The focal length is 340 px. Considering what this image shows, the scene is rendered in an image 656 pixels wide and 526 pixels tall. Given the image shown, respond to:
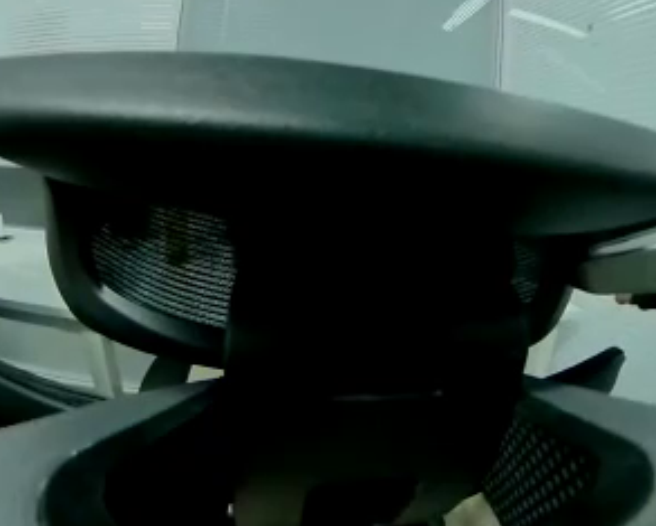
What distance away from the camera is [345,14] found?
1.046 m

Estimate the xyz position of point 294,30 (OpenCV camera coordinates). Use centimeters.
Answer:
(-13.6, -83.6, 105.2)

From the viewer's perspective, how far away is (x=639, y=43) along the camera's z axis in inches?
20.76

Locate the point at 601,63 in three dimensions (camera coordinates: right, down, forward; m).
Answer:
(0.748, -0.531, 0.657)

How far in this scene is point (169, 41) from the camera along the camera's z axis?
102.1cm

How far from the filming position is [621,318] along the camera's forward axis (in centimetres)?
68.1

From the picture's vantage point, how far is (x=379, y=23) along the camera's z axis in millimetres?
1064

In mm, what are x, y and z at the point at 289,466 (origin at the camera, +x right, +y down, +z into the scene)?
(-10, 51, 80)

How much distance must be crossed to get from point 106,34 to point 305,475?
1.526 meters

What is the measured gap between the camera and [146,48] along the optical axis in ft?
3.354

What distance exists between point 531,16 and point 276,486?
57.03 inches

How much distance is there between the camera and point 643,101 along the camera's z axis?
55.6cm

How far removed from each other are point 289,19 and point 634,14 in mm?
1097

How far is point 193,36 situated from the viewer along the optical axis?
1029mm

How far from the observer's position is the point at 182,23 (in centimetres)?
100.9

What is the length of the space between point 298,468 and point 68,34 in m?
1.627

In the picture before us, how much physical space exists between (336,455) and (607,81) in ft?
3.523
